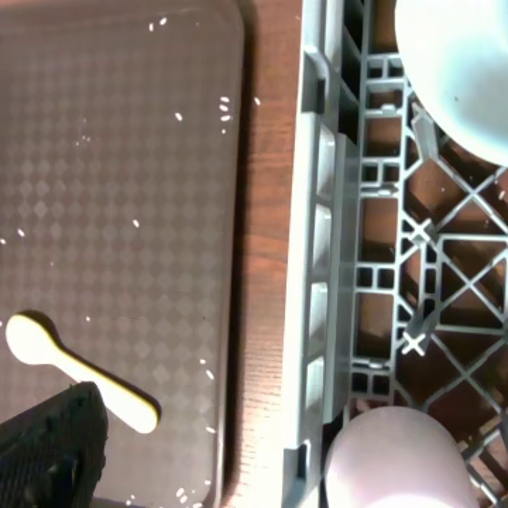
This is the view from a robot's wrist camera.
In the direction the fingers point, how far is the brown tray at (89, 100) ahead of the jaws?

About 31.6 cm

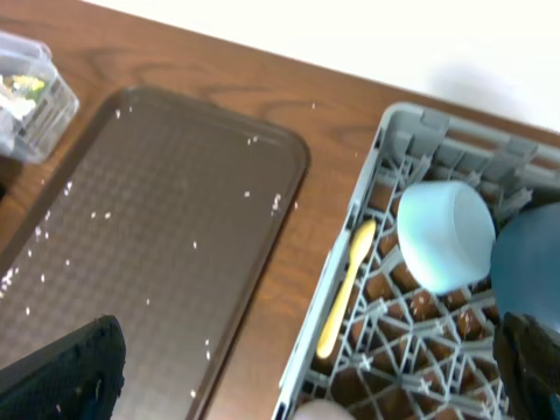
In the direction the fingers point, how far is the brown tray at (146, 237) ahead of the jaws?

About 33.5 cm

